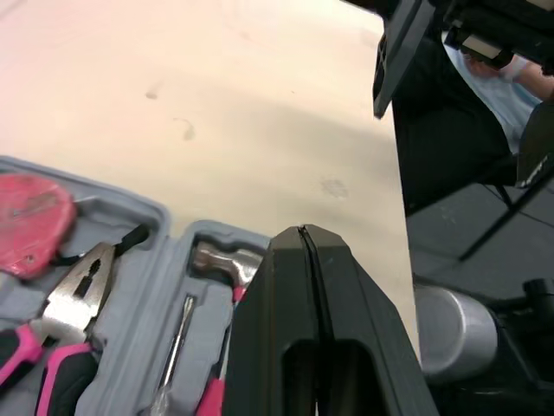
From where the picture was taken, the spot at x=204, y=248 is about 8in away.
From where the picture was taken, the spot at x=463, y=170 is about 34in away.
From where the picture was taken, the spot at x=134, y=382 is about 6in away.
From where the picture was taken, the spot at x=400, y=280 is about 10in away.
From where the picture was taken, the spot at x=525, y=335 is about 13in away.
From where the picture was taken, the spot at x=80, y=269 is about 7in away.
